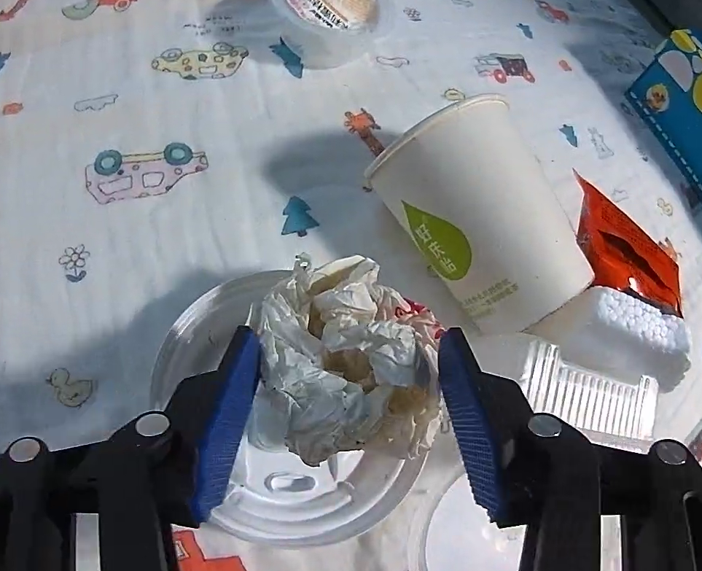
Please determine whether the point at 51,12 is closer to the camera than the point at 529,30. Write 1 for yes and 0 for no. 1
At what distance from the camera does the point at 55,355 appear? Give it in centimeters. 13.7
Which is at less depth: the point at 544,222 or the point at 369,219? point at 544,222
